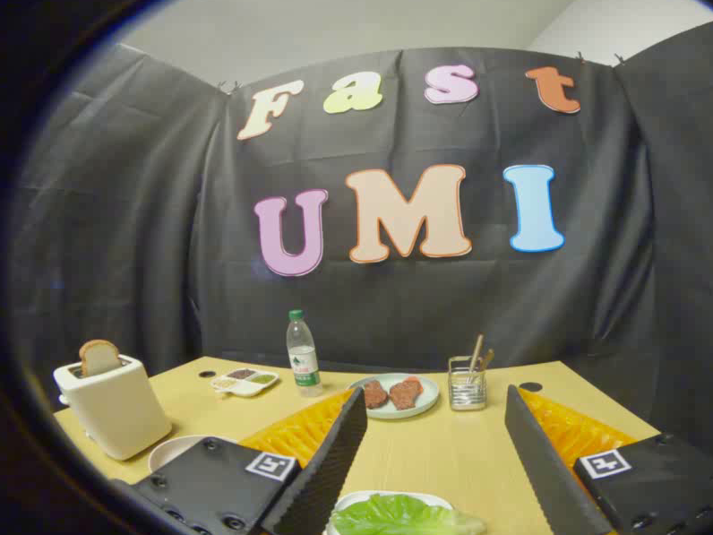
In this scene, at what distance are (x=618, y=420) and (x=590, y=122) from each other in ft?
3.591

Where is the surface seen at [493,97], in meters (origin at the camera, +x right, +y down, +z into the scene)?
(0.435, -0.732, 0.822)

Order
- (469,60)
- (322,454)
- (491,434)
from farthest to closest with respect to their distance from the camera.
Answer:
(469,60)
(491,434)
(322,454)

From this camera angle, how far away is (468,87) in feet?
2.799

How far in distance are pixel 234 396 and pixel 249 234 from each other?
0.675m

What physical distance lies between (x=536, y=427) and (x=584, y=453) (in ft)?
0.082

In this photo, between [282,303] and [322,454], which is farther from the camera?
[282,303]

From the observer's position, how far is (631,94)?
55.6cm

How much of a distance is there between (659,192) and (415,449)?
1116 millimetres

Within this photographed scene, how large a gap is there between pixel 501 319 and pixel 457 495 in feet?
2.151

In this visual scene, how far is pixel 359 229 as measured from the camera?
0.957 m

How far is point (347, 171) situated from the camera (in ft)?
3.201

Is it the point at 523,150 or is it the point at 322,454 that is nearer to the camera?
the point at 322,454

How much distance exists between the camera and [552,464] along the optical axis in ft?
0.191

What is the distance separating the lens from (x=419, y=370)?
2.923 feet

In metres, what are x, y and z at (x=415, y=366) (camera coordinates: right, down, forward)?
(0.178, 0.371, 0.902)

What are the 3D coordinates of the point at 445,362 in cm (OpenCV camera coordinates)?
(27.3, 35.2, 86.7)

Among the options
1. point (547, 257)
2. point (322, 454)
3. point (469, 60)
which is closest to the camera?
point (322, 454)

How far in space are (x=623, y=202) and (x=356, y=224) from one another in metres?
0.900

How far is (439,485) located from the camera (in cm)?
29.4

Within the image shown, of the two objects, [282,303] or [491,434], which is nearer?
[491,434]

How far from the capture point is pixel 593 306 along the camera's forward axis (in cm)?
67.5

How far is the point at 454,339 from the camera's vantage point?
2.824 ft
